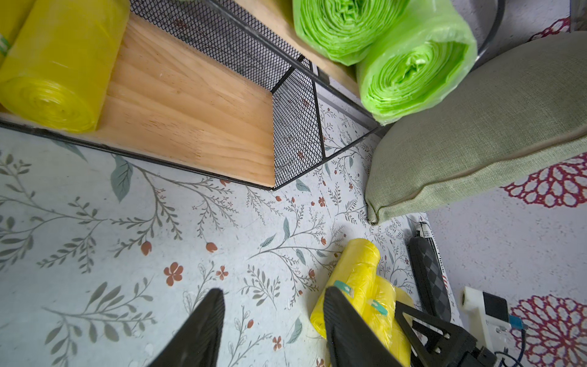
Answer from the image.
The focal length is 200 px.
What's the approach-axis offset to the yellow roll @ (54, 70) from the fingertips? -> 8.0 cm
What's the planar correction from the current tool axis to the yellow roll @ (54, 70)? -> Left: 13.9 cm, up: 8.9 cm
